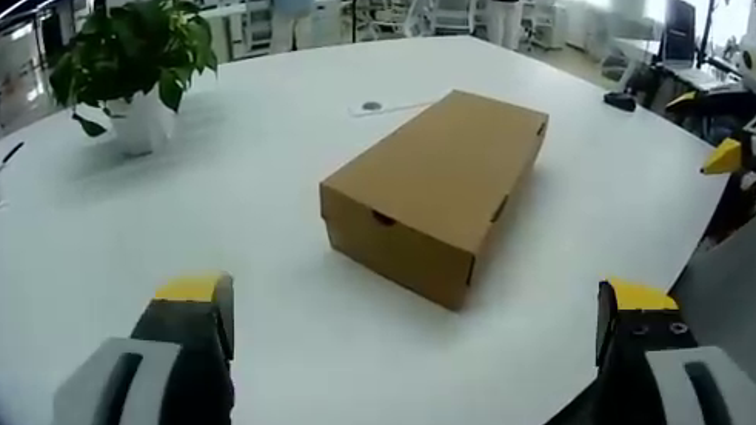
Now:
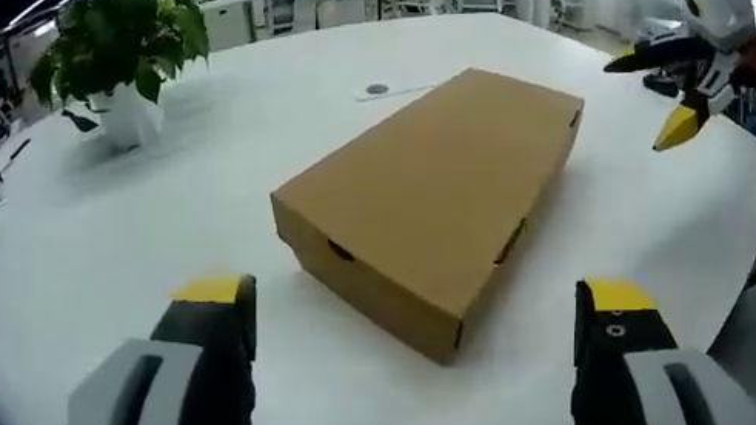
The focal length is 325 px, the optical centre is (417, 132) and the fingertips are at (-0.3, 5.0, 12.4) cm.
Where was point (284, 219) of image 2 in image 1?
[330, 201]
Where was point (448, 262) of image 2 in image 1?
[459, 221]
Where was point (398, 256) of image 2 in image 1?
[423, 219]
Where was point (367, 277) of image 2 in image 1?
[399, 237]
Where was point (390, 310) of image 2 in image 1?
[414, 263]
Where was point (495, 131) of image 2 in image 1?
[480, 139]
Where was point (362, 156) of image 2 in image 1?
[384, 156]
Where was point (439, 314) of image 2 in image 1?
[456, 253]
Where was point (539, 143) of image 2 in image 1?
[514, 147]
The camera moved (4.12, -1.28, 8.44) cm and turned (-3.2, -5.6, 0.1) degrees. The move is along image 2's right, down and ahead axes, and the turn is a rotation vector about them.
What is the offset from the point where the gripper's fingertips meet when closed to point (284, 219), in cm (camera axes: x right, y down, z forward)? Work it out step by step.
Same point in image 1: (330, 201)
Lens distortion: too large to triangulate
Depth by eye ≈ 21.2 cm
Right of the camera ≈ -9.5 cm
Down from the camera ≈ 6.2 cm
From the fingertips = (right, down, depth) - fingertips = (-9.5, 6.2, 21.2) - (-0.3, 5.0, 12.4) = (-9.2, 1.2, 8.8) cm
Would the fingertips close on that exact spot? no
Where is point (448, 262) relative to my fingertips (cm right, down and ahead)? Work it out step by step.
Same point in image 1: (459, 221)
Lens distortion: small
Corrected for the turn = (459, 221) rotated by (3.2, 5.6, -0.1) degrees = (491, 203)
Parallax in y = 203 - 262 = -59 px
Pixels from centre = 203 - 132 = 71 px
Depth = (focal length × move down - pixels from centre × move ahead) / parallax = (325 × (-1.28) - 71 × 8.44) / (-59) = (-416 - 599.24) / (-59) = -1015.24 / (-59) = 17.2 cm
Right of the camera ≈ 1.8 cm
Down from the camera ≈ 7.4 cm
From the fingertips = (right, down, depth) - fingertips = (1.8, 7.4, 17.2) - (-0.3, 5.0, 12.4) = (2.1, 2.4, 4.8) cm
Would the fingertips close on that exact spot? no
